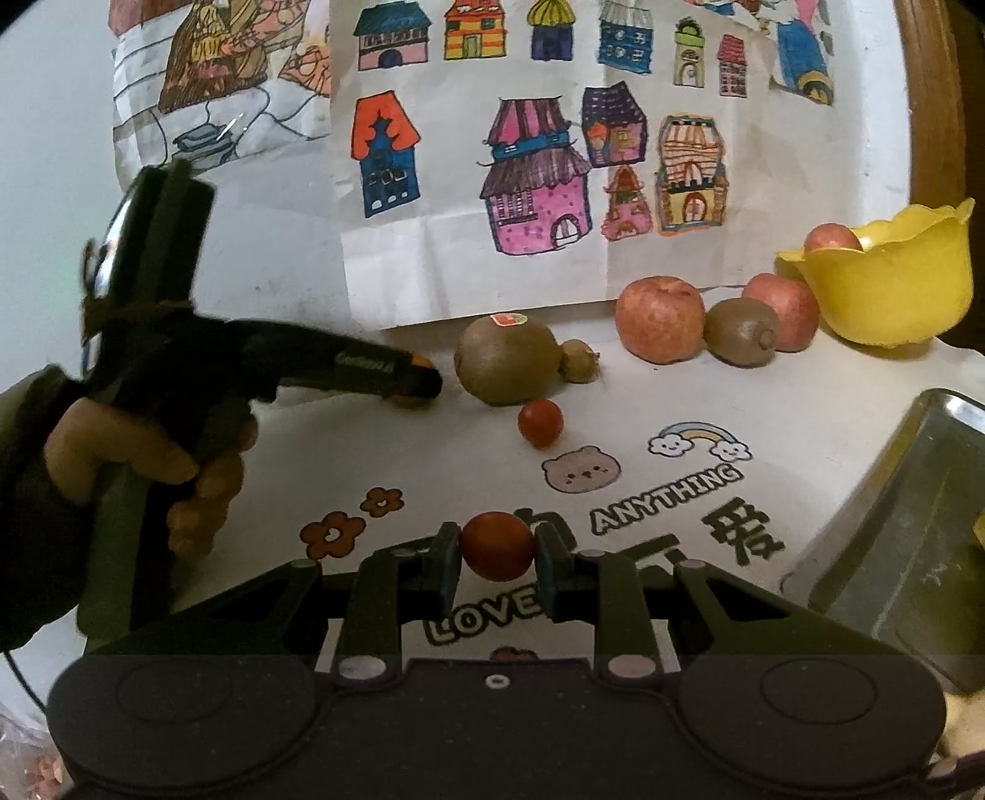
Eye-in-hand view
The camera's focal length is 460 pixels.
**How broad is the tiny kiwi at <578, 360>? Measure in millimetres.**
25 mm.

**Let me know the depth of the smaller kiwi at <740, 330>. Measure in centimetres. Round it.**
29 cm.

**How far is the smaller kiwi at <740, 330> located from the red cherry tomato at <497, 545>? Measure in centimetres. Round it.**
25 cm.

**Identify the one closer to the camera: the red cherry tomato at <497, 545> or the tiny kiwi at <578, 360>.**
The red cherry tomato.

